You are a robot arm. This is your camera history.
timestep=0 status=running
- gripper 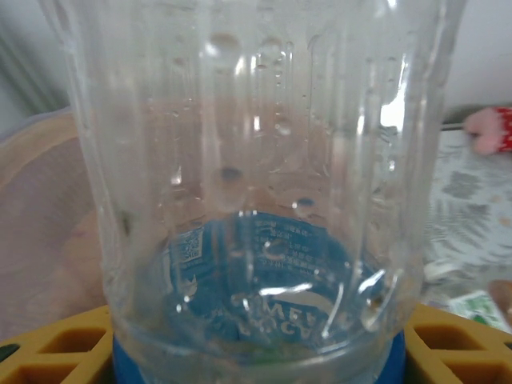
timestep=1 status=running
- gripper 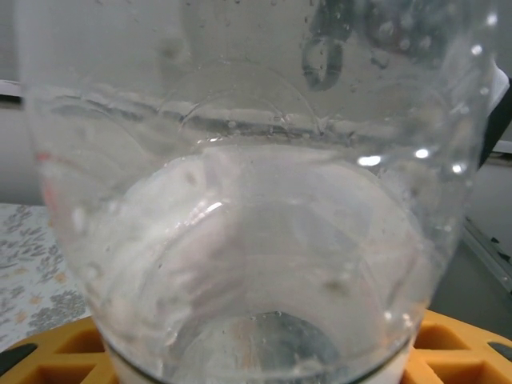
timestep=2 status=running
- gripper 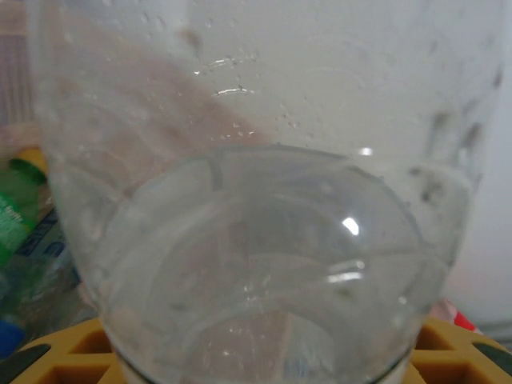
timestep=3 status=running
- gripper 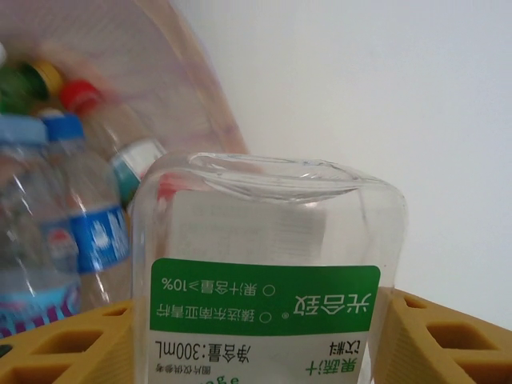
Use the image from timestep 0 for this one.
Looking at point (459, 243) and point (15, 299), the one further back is point (459, 243).
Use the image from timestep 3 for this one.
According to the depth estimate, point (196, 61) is 25.7 cm from the camera.
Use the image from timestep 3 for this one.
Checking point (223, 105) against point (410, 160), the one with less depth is point (223, 105).
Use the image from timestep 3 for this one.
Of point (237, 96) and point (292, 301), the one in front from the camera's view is point (292, 301).
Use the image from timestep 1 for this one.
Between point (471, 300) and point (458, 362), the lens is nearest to point (458, 362).
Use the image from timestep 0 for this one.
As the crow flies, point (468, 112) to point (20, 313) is 79.2 cm.
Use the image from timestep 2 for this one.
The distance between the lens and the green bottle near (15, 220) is 24.1 cm.
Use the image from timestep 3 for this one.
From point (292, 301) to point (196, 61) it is 23.4 cm.
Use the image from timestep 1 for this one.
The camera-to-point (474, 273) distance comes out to 70.3 cm.
